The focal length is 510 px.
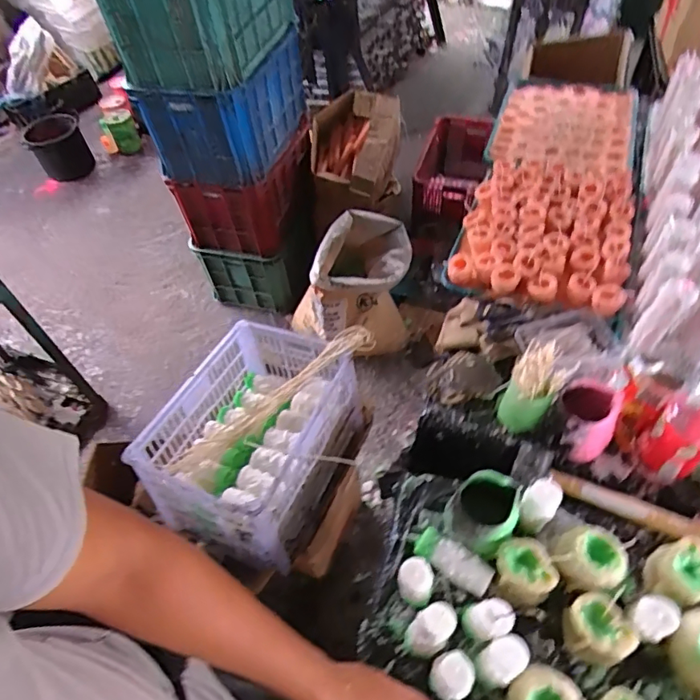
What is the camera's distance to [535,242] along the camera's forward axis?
989 millimetres

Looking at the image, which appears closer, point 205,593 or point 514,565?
point 205,593

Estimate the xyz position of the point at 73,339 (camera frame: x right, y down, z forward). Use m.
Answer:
(-0.993, -0.039, 1.814)

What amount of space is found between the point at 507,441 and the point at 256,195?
3.329ft

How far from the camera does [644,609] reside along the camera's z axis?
585mm

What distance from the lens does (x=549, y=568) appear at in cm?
62.5

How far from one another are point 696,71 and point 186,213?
1379mm

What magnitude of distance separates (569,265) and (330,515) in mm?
744

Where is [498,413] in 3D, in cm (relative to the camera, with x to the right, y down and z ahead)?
(24.3, 10.5, 82.8)

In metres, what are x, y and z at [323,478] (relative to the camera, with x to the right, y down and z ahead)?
(-0.053, 0.259, 1.022)

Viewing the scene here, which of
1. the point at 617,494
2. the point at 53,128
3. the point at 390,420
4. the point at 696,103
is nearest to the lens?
the point at 617,494

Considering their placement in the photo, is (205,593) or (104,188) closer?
(205,593)

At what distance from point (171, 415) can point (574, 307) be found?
2.546 ft

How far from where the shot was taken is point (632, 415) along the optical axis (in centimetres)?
76.6

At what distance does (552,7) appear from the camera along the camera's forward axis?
7.436 feet

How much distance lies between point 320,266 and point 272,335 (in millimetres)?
371

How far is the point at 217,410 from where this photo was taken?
43.22 inches

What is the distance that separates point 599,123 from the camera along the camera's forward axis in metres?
1.29

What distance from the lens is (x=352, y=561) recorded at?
4.473 feet

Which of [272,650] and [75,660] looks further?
[272,650]

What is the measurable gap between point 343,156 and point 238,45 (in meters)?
0.57

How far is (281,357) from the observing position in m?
1.12

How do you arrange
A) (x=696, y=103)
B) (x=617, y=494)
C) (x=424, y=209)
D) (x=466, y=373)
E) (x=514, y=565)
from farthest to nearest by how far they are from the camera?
(x=424, y=209)
(x=696, y=103)
(x=466, y=373)
(x=617, y=494)
(x=514, y=565)
